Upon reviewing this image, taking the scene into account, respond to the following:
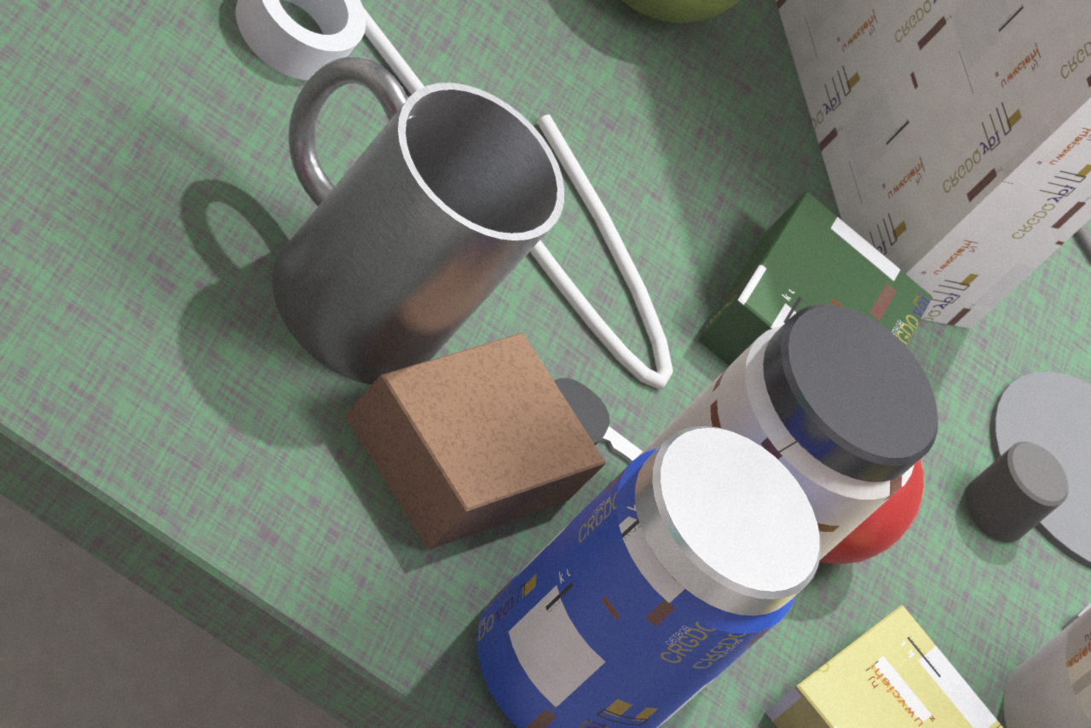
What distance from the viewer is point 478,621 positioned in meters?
1.287

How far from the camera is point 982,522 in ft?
4.794

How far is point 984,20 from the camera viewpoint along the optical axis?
1467 millimetres

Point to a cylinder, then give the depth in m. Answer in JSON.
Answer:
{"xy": [1017, 492], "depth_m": 1.446}

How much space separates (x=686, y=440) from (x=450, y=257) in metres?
0.115

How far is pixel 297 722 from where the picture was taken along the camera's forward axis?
202.6 centimetres

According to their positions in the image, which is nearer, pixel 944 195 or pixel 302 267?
pixel 302 267

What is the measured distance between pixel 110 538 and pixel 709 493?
0.208m

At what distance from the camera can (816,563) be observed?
1.219 m

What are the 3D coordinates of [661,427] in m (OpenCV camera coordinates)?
(0.045, 0.025, 1.396)

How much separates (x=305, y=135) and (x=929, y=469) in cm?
31.1

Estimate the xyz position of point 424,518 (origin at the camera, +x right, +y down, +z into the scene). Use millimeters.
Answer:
(-43, 56, 1289)

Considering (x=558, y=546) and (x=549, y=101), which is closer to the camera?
(x=558, y=546)

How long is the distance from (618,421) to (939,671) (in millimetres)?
156

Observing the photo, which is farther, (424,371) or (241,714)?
(241,714)

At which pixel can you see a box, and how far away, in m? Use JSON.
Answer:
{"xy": [474, 439], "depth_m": 1.295}

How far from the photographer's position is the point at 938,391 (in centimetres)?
150.0

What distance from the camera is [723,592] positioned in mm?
1192

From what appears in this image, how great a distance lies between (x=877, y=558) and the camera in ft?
4.661
